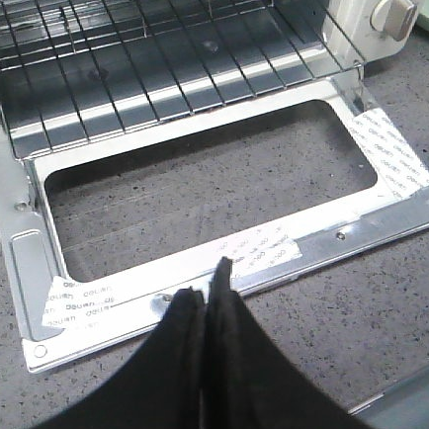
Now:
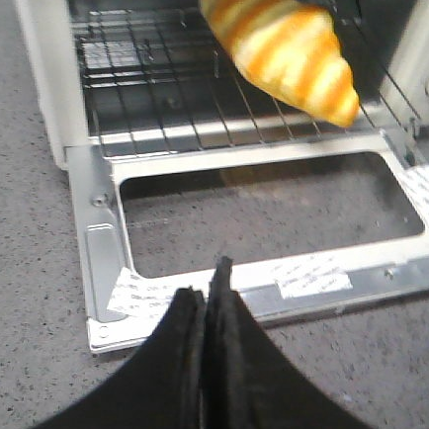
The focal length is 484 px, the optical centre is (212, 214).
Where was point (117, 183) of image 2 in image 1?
[40, 179]
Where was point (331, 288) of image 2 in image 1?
[280, 261]
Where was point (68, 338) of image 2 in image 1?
[13, 354]
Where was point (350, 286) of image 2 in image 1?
[300, 255]
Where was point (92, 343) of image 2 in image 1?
[29, 365]
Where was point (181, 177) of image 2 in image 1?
[118, 156]
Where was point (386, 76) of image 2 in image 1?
[325, 14]
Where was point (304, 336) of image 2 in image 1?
[261, 309]
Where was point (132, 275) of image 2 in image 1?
[66, 282]
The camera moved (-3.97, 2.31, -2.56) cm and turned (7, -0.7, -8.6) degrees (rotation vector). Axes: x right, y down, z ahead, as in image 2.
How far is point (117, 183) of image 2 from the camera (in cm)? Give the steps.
In image 1: (40, 179)
Lens distortion: small
Without the rotation = (40, 179) rotated by (-7, 0.7, 8.6) degrees = (50, 213)
Shift in x = 50 − 117 = -67 px
Pixels from centre = 50 − 212 = -162 px
Depth = (focal length × move right − pixels from centre × move ahead) ÷ shift = (484 × (-3.97) − (-162) × (-2.56)) ÷ (-67) = (-1921.48 − 414.72) ÷ (-67) = -2336.2 ÷ (-67) = 34.9 cm
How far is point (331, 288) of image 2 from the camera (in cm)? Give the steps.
In image 1: (280, 261)
Lens distortion: small
Without the rotation = (280, 261) rotated by (-7, 0.7, 8.6) degrees = (275, 332)
Shift in x = 275 − 331 = -56 px
Pixels from centre = 275 − 212 = 63 px
Depth = (focal length × move right − pixels from centre × move ahead) ÷ shift = (484 × (-3.97) − 63 × (-2.56)) ÷ (-56) = (-1921.48 − (-161.28)) ÷ (-56) = -1760.2 ÷ (-56) = 31.4 cm
